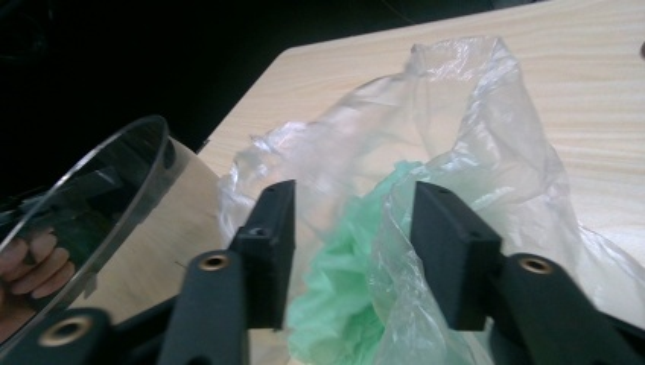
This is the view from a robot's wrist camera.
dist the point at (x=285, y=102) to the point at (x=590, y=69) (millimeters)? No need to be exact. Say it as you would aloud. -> Three hundred forty-seven millimetres.
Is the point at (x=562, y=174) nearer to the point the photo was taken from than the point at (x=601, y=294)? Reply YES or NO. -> NO.
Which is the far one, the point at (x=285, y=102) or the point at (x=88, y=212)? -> The point at (x=285, y=102).
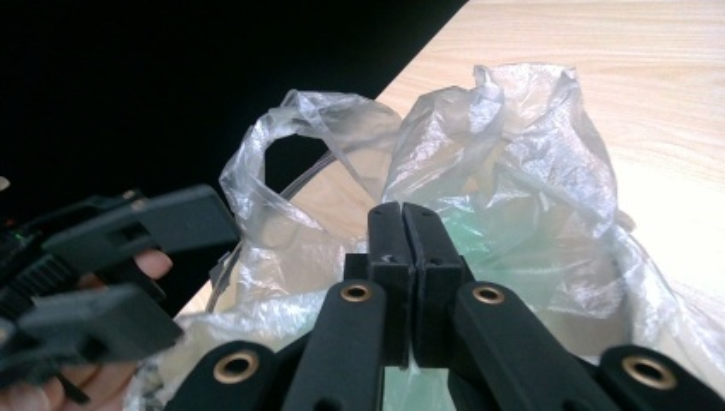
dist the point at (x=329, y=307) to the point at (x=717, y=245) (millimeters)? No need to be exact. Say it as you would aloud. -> Two hundred sixty-six millimetres.
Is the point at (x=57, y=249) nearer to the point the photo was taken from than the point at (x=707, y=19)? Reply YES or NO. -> YES.
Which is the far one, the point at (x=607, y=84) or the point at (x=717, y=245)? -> The point at (x=607, y=84).
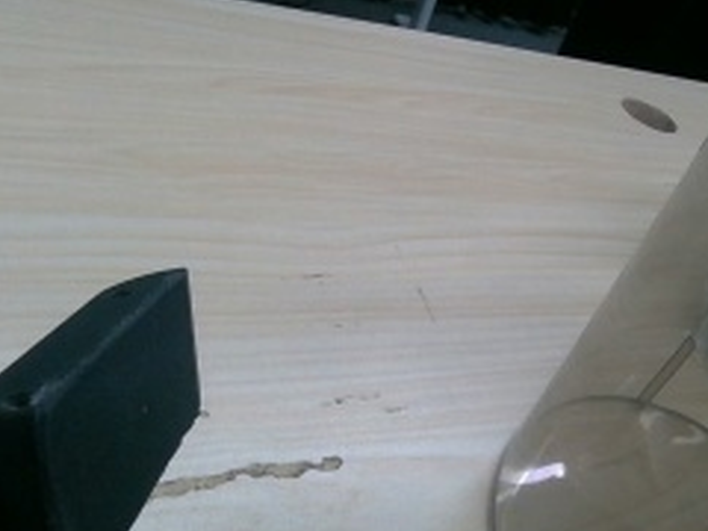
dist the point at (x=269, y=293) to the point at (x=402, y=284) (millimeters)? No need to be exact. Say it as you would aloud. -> Fifty-eight millimetres.
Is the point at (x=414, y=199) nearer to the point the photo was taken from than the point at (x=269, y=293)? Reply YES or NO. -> NO.
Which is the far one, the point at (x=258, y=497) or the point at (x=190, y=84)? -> The point at (x=190, y=84).
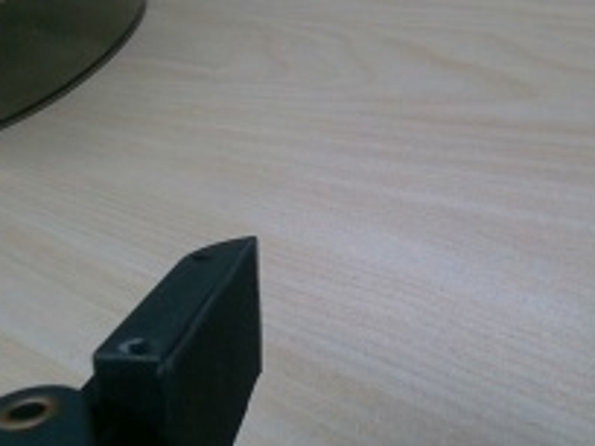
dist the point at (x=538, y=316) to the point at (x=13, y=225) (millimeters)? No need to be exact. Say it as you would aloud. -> One hundred eighty-one millimetres.
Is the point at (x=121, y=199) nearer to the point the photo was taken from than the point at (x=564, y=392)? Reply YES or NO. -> NO.
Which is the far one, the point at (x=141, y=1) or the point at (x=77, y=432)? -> The point at (x=141, y=1).
